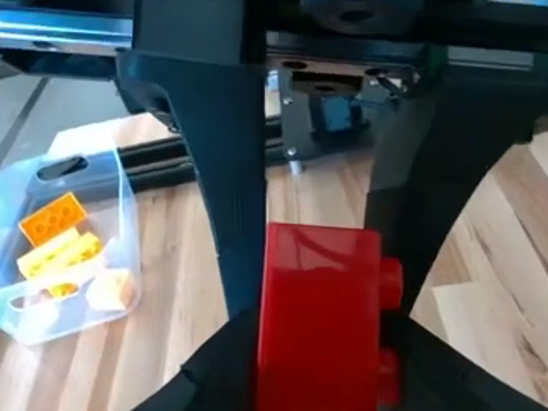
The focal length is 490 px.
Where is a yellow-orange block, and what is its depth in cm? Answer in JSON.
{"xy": [61, 213], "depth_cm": 52.9}
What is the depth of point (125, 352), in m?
0.423
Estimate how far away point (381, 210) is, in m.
0.123
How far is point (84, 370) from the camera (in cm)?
41.9
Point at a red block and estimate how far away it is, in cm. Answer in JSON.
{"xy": [329, 280], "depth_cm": 8.0}
